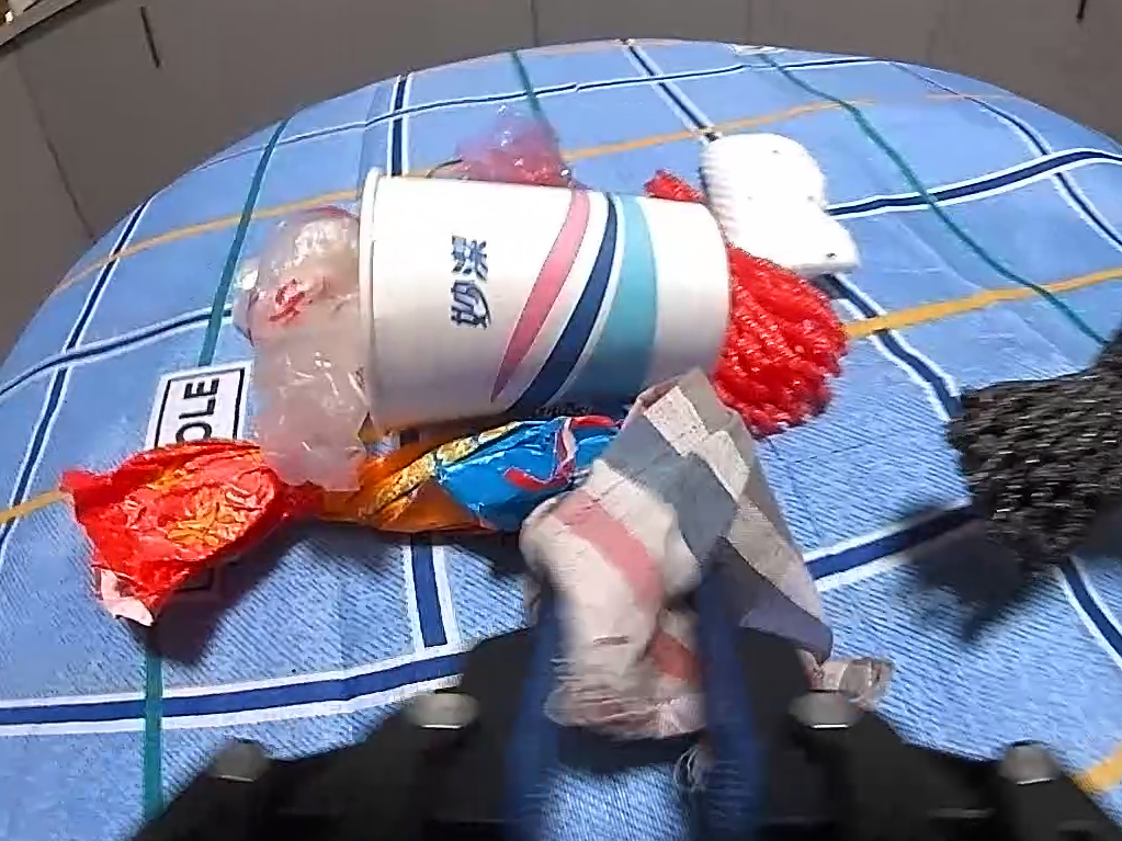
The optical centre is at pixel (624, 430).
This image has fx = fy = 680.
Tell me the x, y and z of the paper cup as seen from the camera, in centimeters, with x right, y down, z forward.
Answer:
[-2.7, -2.5, 14.5]
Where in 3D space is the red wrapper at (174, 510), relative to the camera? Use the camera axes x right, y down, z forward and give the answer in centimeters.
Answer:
[-11.1, 2.3, 13.8]
